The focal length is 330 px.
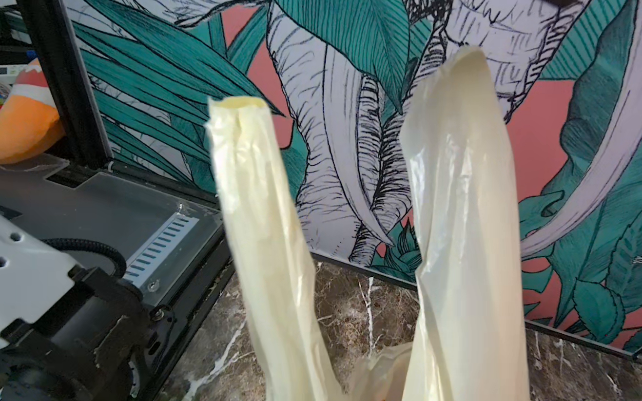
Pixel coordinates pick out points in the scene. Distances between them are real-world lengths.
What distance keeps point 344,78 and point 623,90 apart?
12.43 inches

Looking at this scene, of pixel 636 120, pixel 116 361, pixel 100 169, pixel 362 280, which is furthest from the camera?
pixel 100 169

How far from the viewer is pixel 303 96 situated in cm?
45.4

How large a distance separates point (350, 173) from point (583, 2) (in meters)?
0.315

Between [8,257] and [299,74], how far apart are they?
0.324 metres

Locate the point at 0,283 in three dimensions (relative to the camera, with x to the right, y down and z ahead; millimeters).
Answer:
(-190, 49, 224)

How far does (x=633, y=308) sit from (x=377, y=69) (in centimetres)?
55.1

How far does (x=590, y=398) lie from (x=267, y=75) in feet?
2.011

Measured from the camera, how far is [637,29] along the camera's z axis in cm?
30.2

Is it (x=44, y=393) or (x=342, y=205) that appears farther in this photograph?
(x=342, y=205)

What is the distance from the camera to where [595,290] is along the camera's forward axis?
46.3cm

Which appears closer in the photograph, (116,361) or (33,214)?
(116,361)

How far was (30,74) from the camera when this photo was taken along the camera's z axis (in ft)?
1.869

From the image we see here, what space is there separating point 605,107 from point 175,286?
0.564 m

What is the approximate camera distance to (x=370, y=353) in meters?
0.409

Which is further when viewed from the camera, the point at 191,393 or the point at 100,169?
the point at 100,169

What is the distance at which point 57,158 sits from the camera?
1.993 ft

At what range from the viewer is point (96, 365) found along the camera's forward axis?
0.250 m

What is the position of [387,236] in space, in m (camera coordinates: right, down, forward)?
(0.111, 0.057, 0.529)

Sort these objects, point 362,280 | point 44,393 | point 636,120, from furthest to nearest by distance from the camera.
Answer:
point 362,280
point 636,120
point 44,393

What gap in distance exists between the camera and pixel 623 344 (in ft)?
1.646

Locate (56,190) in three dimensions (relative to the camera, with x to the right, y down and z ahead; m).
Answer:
(-0.383, -0.008, 0.554)

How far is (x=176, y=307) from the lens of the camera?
431mm
